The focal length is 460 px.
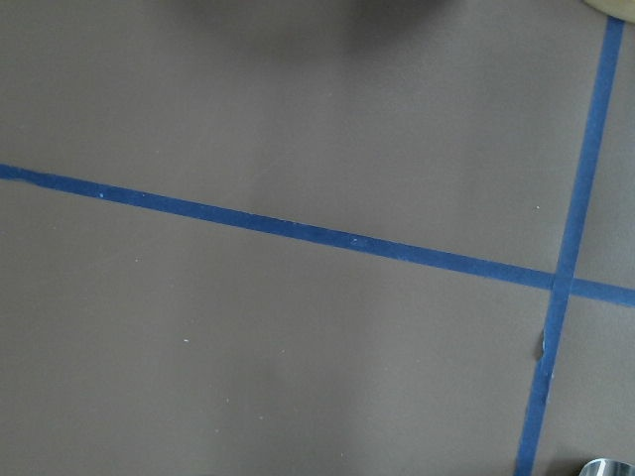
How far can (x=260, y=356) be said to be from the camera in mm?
283

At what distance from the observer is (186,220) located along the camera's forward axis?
0.29m

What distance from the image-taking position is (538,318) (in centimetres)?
26.7

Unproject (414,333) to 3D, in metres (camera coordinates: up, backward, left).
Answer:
(-0.058, -0.274, -0.057)

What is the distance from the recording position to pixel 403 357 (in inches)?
10.80

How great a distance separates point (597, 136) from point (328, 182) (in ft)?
0.52

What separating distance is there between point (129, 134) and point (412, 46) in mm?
184

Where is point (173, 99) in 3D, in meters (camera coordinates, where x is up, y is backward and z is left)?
(0.086, -0.289, 0.092)

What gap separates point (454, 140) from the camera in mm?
272

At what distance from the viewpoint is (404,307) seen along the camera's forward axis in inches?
10.80

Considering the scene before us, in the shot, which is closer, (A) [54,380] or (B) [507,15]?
(B) [507,15]

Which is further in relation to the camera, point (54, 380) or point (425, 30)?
point (54, 380)

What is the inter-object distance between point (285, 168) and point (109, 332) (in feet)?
0.50

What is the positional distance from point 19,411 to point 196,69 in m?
0.25

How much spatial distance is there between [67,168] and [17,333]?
0.11 m

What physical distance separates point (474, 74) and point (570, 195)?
0.295ft

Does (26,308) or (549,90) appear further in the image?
(26,308)

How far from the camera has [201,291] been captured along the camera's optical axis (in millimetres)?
287

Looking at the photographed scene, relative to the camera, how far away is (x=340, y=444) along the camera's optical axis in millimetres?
277

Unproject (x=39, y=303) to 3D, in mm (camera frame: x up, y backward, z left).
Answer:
(-44, -297, 182)

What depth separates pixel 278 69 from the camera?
11.14 inches
